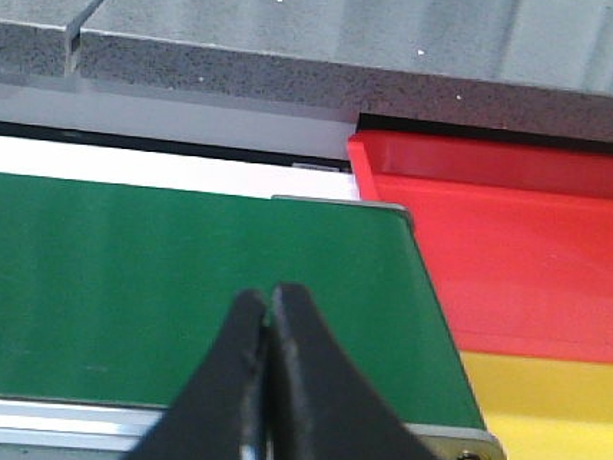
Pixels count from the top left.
Q1. How far should you strafe to line up with the red tray near (567, 255)?
A. 20.4 cm right
B. 20.4 cm left
A1. A.

Q2. how far in front of the tool tip is the yellow tray near (596, 437), along the approach
A. 17.6 cm
B. 9.9 cm
C. 5.5 cm
A2. A.

Q3. If I wanted my jaws lined up with the yellow tray near (596, 437), how far would I slide sideways?
A. 15.5 cm right
B. 15.5 cm left
A3. A.

Q4. Where does the yellow tray near (596, 437) lie vertically with respect to the gripper's line of approach, according to the wrist camera?
A. 18.0 cm up
B. 18.0 cm down
A4. B.

Q5. if the hand moves 20 cm straight ahead, does it still fall short of the red tray near (567, 255)
A. Yes
B. No
A5. A.

